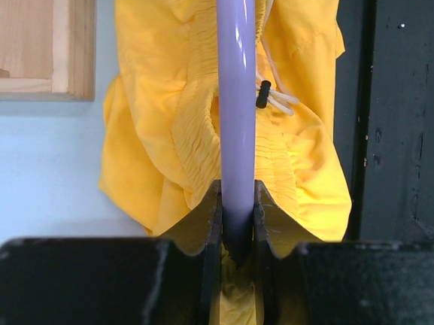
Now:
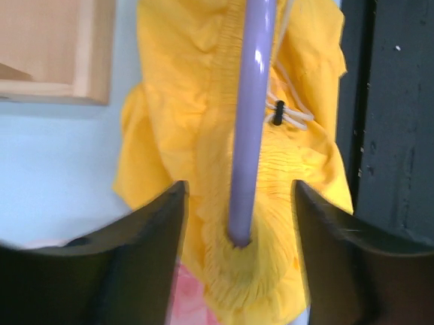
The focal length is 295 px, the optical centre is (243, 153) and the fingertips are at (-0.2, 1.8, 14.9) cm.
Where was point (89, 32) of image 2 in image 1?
[65, 20]
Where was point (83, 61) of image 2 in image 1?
[60, 52]
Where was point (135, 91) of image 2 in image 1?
[114, 79]
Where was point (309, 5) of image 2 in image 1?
out of view
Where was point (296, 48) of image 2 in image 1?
[287, 21]
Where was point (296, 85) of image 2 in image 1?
[288, 63]
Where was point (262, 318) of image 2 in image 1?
out of view
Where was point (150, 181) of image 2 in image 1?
[135, 176]
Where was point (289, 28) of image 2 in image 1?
out of view
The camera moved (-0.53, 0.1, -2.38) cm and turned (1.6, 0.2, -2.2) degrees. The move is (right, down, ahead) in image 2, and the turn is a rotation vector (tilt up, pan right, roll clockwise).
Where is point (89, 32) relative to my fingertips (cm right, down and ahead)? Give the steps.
Match in image 1: (65, 20)
Lens distortion: small
With the camera's turn undone = (65, 20) rotated by (-1.6, -0.2, 2.2) degrees = (71, 23)
Shift in x = 71 - 89 = -18 px
Pixels from centre = 71 - 243 = -172 px
Depth = (focal length × move right - pixels from centre × move ahead) / shift = (295 × (-0.53) - (-172) × (-2.38)) / (-18) = (-156.35 - 409.36) / (-18) = -565.71 / (-18) = 31.4 cm
Right of the camera ≈ -16.6 cm
Down from the camera ≈ -13.0 cm
From the fingertips = (right, down, depth) - fingertips = (-16.6, -13.0, 31.4) - (-0.2, 1.8, 14.9) = (-16.4, -14.8, 16.5) cm
Between the fingers? no
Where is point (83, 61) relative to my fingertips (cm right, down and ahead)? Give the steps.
Match in image 1: (60, 52)
Lens distortion: small
With the camera's turn undone = (60, 52) rotated by (-1.6, -0.2, 2.2) degrees = (64, 54)
Shift in x = 64 - 83 = -19 px
Pixels from centre = 64 - 243 = -179 px
Depth = (focal length × move right - pixels from centre × move ahead) / shift = (295 × (-0.53) - (-179) × (-2.38)) / (-19) = (-156.35 - 426.02) / (-19) = -582.37 / (-19) = 30.7 cm
Right of the camera ≈ -16.9 cm
Down from the camera ≈ -9.7 cm
From the fingertips = (right, down, depth) - fingertips = (-16.9, -9.7, 30.7) - (-0.2, 1.8, 14.9) = (-16.7, -11.5, 15.8) cm
Between the fingers? no
